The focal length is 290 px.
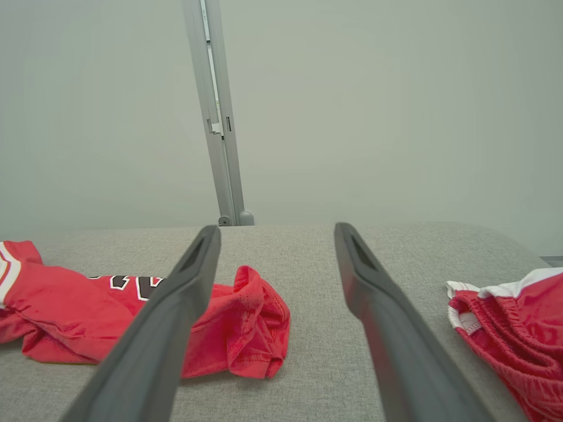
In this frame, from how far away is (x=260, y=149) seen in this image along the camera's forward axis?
74.2 centimetres

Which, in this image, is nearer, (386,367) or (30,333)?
(386,367)

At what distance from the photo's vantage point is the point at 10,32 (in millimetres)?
621

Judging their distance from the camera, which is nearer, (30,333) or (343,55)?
(30,333)

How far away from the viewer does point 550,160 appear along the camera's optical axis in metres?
0.711

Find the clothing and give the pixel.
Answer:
(548, 334)

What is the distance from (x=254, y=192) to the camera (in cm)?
79.6

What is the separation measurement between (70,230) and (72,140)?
291 mm

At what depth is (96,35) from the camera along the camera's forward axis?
2.050 ft

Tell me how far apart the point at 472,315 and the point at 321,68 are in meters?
0.575

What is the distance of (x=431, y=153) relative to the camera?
72.4 centimetres

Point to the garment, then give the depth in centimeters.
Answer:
(67, 305), 26.6 centimeters

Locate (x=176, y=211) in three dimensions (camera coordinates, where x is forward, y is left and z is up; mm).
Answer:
(813, 301, -3)

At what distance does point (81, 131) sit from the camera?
0.721m

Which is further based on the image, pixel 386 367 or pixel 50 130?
pixel 50 130

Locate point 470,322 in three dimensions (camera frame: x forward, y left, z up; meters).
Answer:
(0.263, -0.168, -0.100)

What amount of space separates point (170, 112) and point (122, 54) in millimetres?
163

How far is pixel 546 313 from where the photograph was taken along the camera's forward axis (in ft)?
0.785

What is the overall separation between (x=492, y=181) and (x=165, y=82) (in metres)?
0.841
